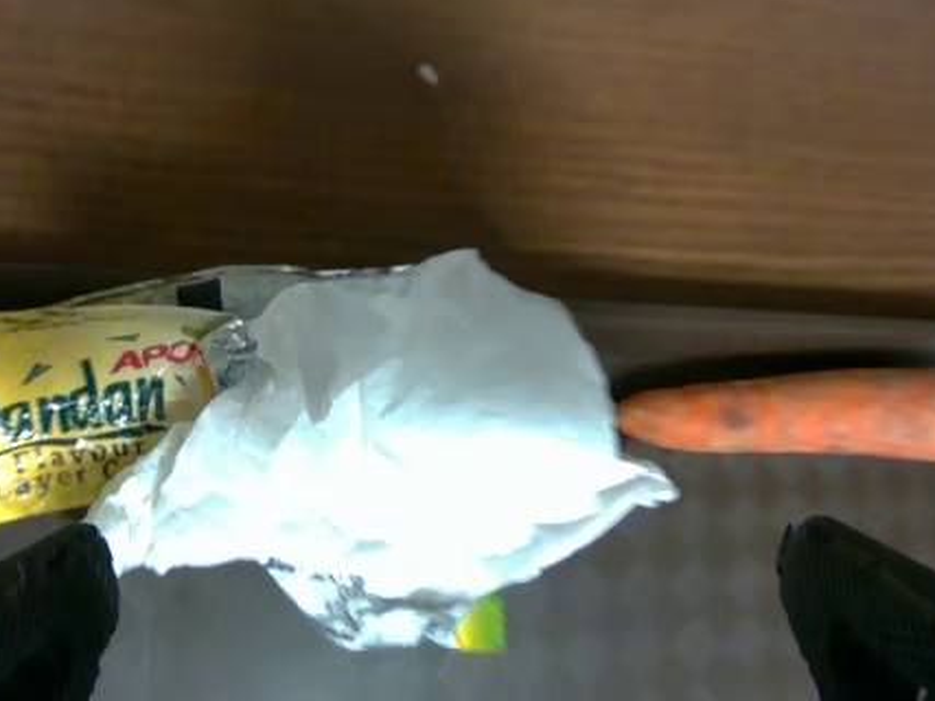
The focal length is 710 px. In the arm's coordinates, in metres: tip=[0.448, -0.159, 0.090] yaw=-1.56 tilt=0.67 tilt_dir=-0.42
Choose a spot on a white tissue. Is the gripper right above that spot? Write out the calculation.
White tissue: at (401, 467)
Where the gripper would land: (351, 504)
Offset right in the picture ≈ 0.009 m
Offset up in the picture ≈ 0.008 m
Picture right, in the arm's axes = (cos(yaw), sin(yaw)) = (cos(-1.56), sin(-1.56)) = (0.011, -1.000)
Picture up, in the arm's axes = (-sin(yaw), cos(yaw)) = (1.000, 0.011)
Move = offset right × picture right + offset up × picture up = 0.009 × (0.011, -1.000) + 0.008 × (1.000, 0.011) = (0.008, -0.009) m
Goal = tip + move = (0.448, -0.159) + (0.008, -0.009) = (0.456, -0.168) m
Length of the move = √(0.008² + (-0.009)²) = 0.012 m
Lined up (within 0.02 m)? 0.012 < 0.02, so yes
